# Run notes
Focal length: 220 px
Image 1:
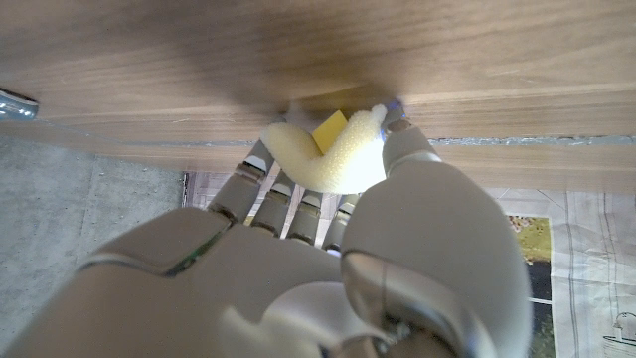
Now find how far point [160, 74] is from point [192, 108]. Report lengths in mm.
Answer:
45
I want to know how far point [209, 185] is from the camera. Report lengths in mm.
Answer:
560
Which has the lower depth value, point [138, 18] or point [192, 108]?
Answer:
point [138, 18]
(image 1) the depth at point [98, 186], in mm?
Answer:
450
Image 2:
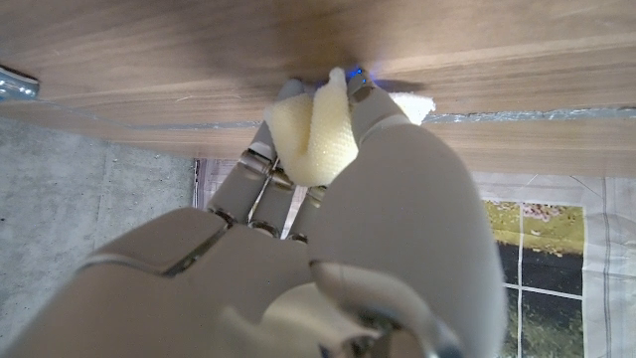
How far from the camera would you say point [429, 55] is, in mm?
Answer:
108
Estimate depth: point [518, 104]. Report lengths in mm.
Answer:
146
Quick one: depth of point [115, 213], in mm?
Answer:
467
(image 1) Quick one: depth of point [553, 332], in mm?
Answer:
347
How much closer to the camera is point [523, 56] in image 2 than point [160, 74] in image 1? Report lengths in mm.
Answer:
22
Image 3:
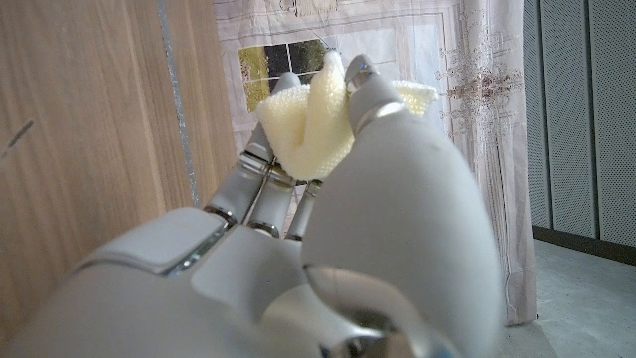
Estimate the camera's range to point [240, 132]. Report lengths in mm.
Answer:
571
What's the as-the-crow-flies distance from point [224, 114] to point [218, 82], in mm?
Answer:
66
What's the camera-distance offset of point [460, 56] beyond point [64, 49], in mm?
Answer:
451
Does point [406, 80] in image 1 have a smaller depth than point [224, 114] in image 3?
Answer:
yes
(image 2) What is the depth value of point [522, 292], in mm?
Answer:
350
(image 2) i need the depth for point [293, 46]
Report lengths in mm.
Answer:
111
